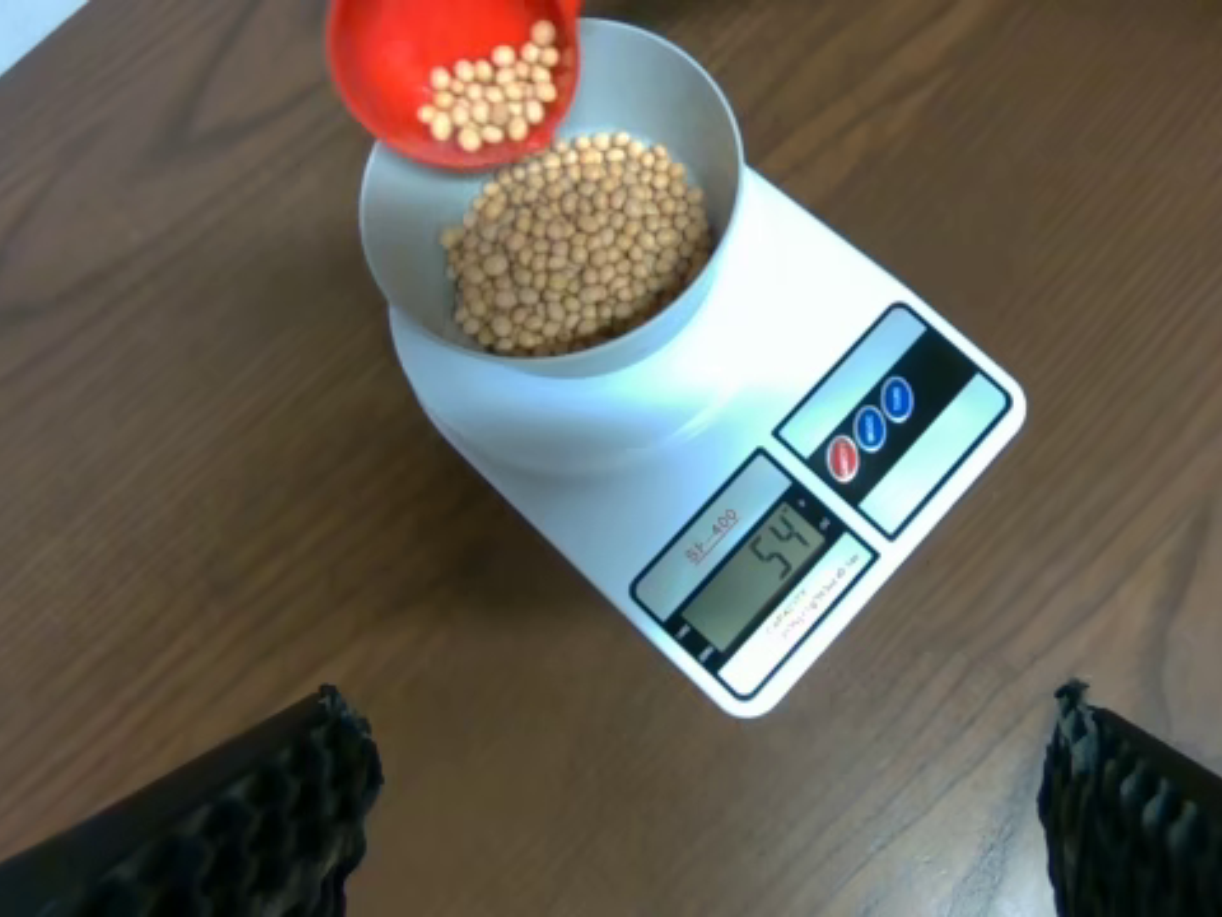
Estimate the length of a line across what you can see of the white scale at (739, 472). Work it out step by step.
Actual size: about 15.0 cm
Edge pixels: (553, 542), (830, 233)
Apparent size = sqrt((830 - 553)^2 + (542 - 233)^2) = 415 px
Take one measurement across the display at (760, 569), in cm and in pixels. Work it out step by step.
Actual size: about 5.1 cm
Edge pixels: (704, 633), (804, 521)
Apparent size = sqrt((804 - 704)^2 + (633 - 521)^2) = 150 px
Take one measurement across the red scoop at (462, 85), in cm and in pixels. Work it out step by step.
Actual size: about 6.2 cm
Edge pixels: (337, 85), (574, 85)
Apparent size = 574 - 337 = 237 px
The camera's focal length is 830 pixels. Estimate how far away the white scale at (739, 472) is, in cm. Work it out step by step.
Depth = focal length * actual size / apparent size = 830 * 15.0 / 415 = 30.0 cm
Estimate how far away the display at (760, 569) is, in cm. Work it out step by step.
Depth = focal length * actual size / apparent size = 830 * 5.1 / 150 = 28.2 cm
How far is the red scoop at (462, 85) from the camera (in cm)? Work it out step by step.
Depth = focal length * actual size / apparent size = 830 * 6.2 / 237 = 21.7 cm
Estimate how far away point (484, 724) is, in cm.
29.3
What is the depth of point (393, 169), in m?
0.26
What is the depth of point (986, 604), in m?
0.29
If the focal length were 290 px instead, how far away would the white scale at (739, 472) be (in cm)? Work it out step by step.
Depth = focal length * actual size / apparent size = 290 * 15.0 / 415 = 10.5 cm
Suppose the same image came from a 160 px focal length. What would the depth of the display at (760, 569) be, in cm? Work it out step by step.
Depth = focal length * actual size / apparent size = 160 * 5.1 / 150 = 5.4 cm
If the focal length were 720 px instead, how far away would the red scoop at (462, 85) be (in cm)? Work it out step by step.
Depth = focal length * actual size / apparent size = 720 * 6.2 / 237 = 18.8 cm
